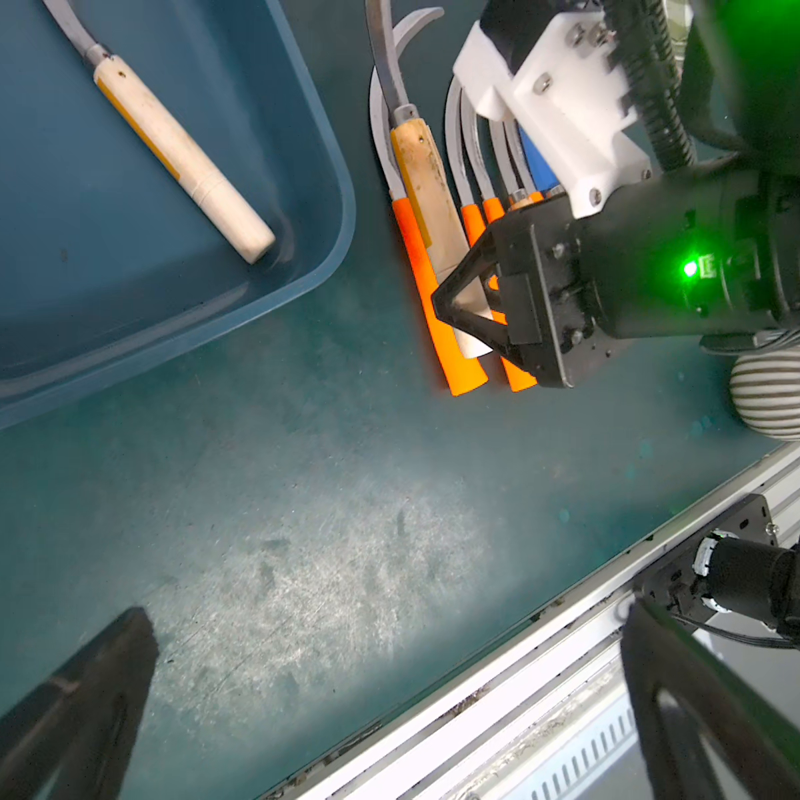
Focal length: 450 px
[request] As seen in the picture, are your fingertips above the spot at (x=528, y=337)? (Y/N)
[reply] N.
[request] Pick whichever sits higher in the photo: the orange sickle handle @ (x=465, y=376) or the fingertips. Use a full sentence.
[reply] In the photo, the orange sickle handle @ (x=465, y=376) appears higher than the fingertips.
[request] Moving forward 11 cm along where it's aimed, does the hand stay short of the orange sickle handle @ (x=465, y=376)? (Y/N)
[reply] Y
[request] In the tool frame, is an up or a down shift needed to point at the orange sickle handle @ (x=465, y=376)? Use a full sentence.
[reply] To aim directly at the orange sickle handle @ (x=465, y=376), the end effector must shift, in its own frame, down.
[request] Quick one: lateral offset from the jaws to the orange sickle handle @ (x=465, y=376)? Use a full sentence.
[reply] With respect to the gripper tips, the lateral displacement of the orange sickle handle @ (x=465, y=376) is 0.068 m to the right.
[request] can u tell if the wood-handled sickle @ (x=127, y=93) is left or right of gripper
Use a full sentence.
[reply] Relative to my fingers, the wood-handled sickle @ (x=127, y=93) is on my left.
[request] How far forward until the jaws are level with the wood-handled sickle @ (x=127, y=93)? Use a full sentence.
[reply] Looking down the gripper's axis, the fingertips are behind the wood-handled sickle @ (x=127, y=93) by 0.241 m.
